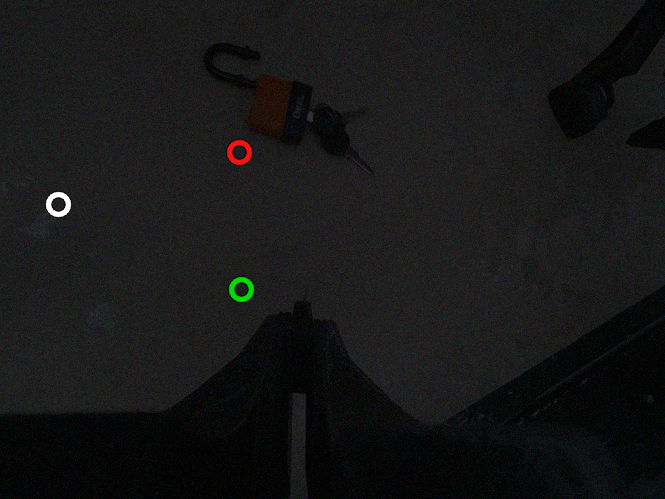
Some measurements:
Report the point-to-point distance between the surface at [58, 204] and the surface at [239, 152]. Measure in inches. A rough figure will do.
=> Best guess: 5 inches.
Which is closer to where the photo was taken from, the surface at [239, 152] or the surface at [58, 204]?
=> The surface at [58, 204] is nearer.
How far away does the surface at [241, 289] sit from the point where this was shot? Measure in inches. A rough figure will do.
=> It's 13 inches away.
